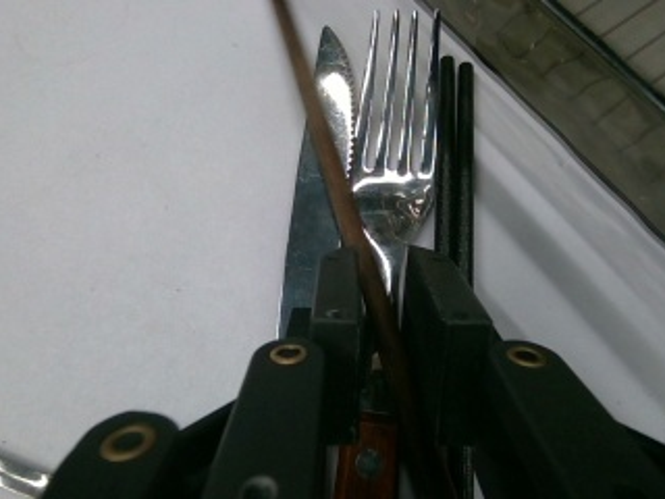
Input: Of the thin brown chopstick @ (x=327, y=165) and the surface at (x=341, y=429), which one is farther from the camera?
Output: The thin brown chopstick @ (x=327, y=165)
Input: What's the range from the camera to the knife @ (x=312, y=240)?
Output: 12.0 cm
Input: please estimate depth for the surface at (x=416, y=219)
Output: 12.2 cm
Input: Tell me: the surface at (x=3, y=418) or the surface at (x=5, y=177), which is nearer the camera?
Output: The surface at (x=3, y=418)
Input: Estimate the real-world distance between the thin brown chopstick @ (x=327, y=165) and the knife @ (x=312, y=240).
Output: 2.2 cm
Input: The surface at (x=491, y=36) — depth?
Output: 12.5 cm
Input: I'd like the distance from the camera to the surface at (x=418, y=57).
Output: 13.8 cm
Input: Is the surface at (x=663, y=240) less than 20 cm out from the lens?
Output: Yes
